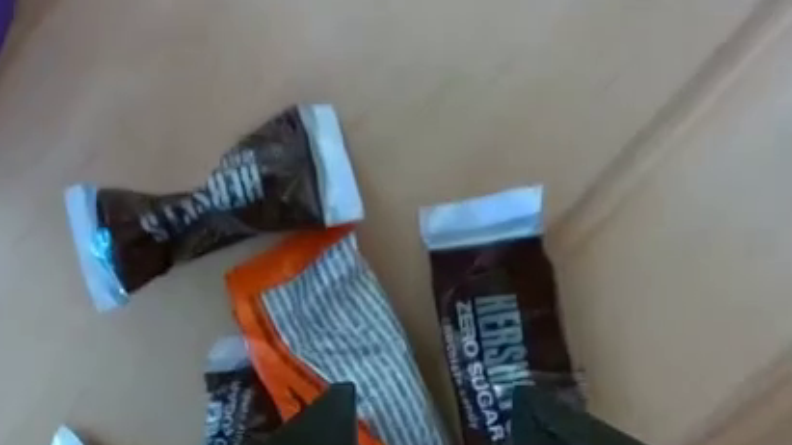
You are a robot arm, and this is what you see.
need to line up on the dark brown shiny-wrapped mini bar at [282, 182], how much each way
Answer: left 3.3cm, up 3.2cm
